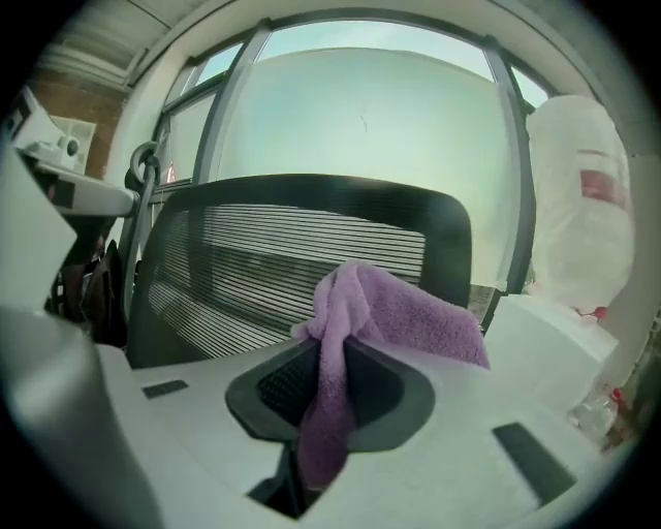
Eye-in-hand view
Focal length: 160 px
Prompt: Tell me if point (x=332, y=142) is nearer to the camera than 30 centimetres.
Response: nope

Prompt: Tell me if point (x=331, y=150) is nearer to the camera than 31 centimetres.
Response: nope

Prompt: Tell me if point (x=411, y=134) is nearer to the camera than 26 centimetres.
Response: nope

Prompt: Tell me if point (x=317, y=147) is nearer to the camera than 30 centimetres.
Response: nope

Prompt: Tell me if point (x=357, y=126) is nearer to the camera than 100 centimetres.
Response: yep

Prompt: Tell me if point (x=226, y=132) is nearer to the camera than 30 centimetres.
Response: nope

